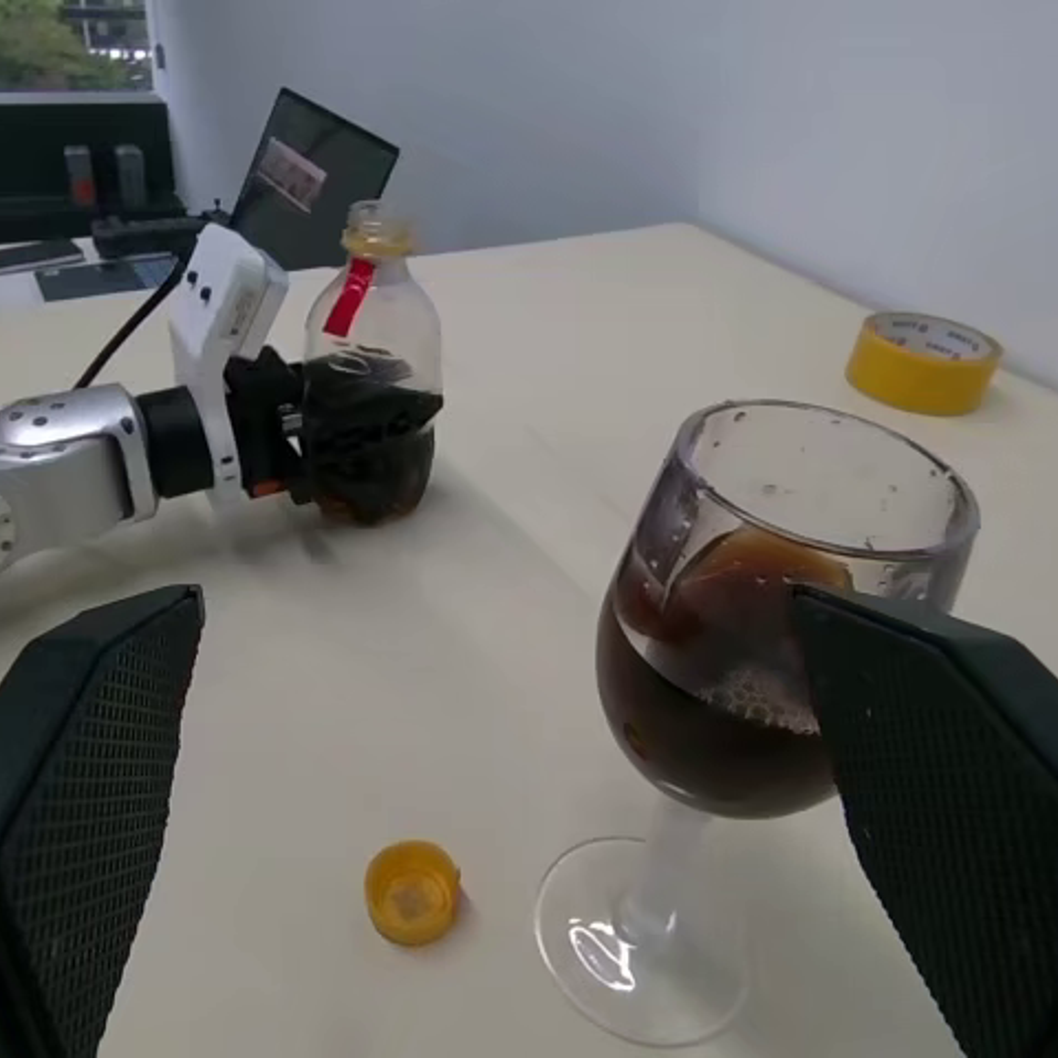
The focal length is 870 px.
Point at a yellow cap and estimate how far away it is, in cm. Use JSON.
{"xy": [413, 880], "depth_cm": 29.0}
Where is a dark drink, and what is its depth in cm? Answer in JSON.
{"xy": [369, 435], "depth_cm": 42.4}
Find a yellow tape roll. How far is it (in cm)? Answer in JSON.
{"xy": [929, 364], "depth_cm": 58.9}
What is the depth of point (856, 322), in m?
0.73
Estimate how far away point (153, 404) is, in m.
0.39
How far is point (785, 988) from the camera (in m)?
0.27
